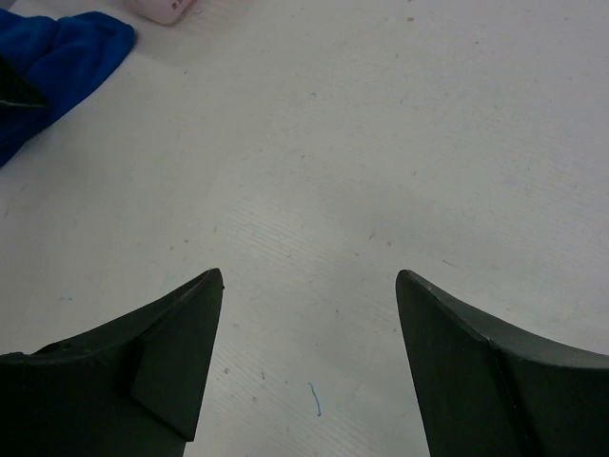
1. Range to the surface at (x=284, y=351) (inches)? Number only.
11.5
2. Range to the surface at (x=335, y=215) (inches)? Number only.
12.7
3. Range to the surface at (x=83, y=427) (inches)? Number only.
2.5
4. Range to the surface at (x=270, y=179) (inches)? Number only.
13.7
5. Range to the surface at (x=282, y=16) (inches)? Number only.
16.3
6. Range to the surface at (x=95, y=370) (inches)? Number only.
2.5
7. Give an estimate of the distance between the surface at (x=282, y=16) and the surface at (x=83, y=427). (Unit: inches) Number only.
17.6
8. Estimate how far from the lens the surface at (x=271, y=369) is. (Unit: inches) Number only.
11.4
